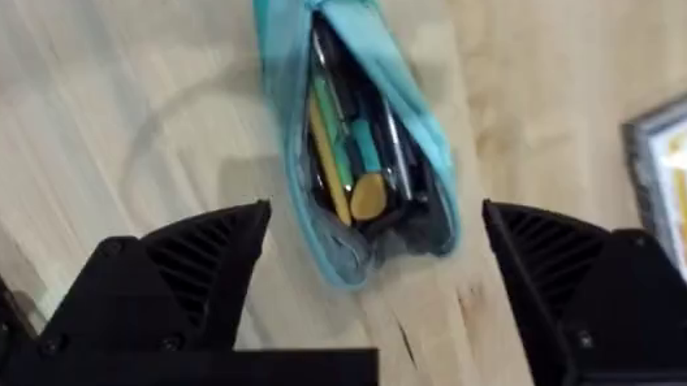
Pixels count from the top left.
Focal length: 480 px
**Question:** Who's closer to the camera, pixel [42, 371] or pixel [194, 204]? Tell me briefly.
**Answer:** Pixel [42, 371].

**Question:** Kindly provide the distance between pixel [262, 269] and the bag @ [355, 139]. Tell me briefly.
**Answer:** approx 0.143 metres

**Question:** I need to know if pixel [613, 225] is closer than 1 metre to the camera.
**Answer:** Yep

